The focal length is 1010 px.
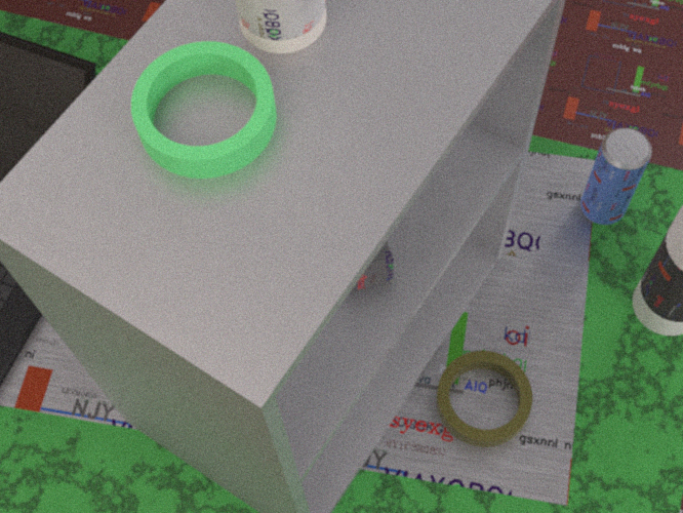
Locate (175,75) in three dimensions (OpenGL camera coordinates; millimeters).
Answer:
(-117, 128, -712)

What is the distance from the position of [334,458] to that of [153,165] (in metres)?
0.481

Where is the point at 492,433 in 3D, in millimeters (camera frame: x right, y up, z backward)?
(159, -186, -1061)

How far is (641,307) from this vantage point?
1.117 m

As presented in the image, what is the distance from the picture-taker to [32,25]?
4.435 ft

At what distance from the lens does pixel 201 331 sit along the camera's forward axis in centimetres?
63.6

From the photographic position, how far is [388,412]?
1.085 metres

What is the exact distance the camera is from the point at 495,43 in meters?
0.726

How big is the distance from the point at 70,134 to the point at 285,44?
6.50 inches

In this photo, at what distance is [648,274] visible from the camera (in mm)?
1078

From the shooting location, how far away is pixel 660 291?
105.7cm

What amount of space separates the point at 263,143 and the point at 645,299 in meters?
0.576

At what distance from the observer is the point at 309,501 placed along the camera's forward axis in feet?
3.434
